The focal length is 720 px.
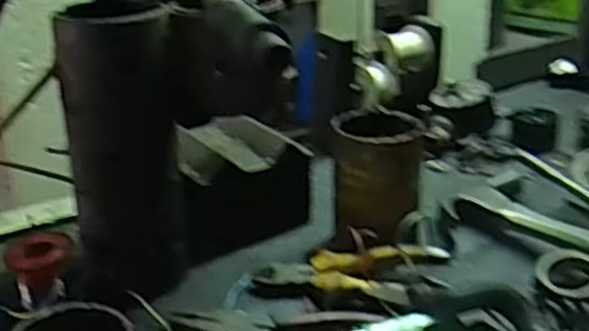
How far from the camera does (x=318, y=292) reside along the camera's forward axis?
1.894ft

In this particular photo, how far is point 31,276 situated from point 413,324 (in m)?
0.296

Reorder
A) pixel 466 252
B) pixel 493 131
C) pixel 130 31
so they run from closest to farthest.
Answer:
pixel 130 31
pixel 466 252
pixel 493 131

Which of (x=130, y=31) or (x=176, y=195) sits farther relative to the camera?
(x=176, y=195)

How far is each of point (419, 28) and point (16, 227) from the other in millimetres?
524

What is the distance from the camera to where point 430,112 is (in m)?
0.876

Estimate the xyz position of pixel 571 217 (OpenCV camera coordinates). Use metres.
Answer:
(0.259, 0.048, 0.709)

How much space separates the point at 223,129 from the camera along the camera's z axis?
0.725 meters

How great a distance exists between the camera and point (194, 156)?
2.107 feet

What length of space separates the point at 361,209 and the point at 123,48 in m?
0.248

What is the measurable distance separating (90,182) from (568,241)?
39.6 cm

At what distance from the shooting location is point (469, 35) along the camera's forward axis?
3.838 ft

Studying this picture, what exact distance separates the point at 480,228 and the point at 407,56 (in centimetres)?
25.0

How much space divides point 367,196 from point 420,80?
33.6 cm

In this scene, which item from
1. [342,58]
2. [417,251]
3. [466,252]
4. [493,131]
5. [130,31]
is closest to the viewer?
[130,31]

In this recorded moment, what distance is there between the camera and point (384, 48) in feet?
2.800

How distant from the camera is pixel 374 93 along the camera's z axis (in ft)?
2.768

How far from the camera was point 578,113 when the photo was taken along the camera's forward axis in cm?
89.6

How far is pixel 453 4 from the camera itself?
114.2 centimetres

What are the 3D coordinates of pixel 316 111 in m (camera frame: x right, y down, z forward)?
(0.025, -0.062, 0.827)

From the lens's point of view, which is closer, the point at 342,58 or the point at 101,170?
the point at 101,170

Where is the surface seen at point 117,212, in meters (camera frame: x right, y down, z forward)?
(-0.140, 0.037, 0.561)

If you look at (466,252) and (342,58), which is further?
(342,58)
